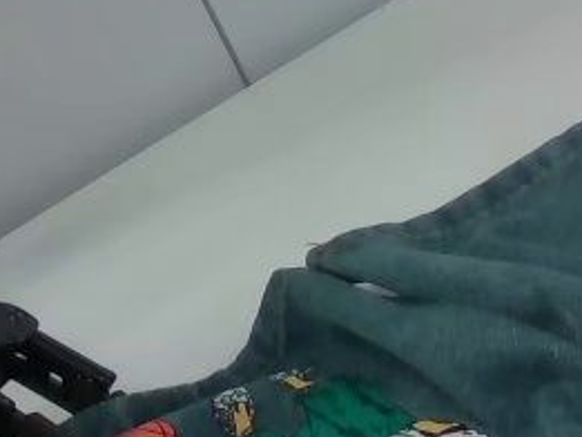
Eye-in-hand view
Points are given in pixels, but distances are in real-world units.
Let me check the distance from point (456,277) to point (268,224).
21.8 centimetres.
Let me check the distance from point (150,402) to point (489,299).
13.5 centimetres.
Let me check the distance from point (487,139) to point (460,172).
3.0 centimetres.
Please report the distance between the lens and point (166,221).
74.2 centimetres.
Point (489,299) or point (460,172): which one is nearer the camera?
Point (489,299).
